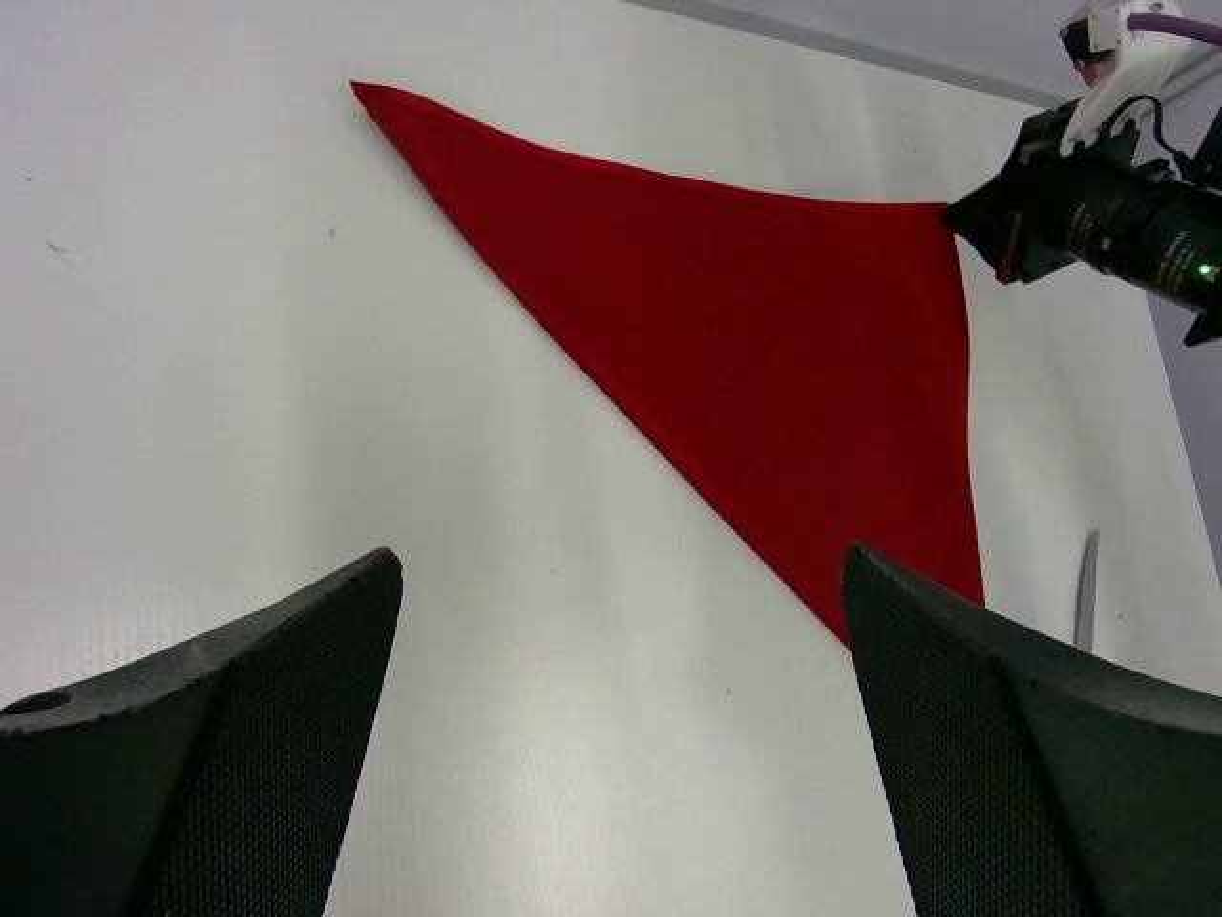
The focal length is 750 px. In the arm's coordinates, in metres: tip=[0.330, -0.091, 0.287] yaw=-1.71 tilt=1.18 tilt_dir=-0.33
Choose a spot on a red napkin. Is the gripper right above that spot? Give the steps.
Red napkin: pixel (778, 335)
Spot straight below the gripper: (405, 627)
Error right in the image ≈ 0.249 m
Error up in the image ≈ 0.211 m
Image right, in the arm's axes = (cos(yaw), sin(yaw)) = (cos(-1.71), sin(-1.71)) = (-0.139, -0.990)
Image up, in the arm's axes = (-sin(yaw), cos(yaw)) = (0.990, -0.139)
Move = error right × image right + error up × image up = 0.249 × (-0.139, -0.990) + 0.211 × (0.990, -0.139) = (0.174, -0.276) m
Target = tip + move = (0.330, -0.091) + (0.174, -0.276) = (0.504, -0.367) m
Distance to move = √(0.174² + (-0.276)²) = 0.326 m
Lined up (within 0.02 m)? 0.326 ≥ 0.02, so no
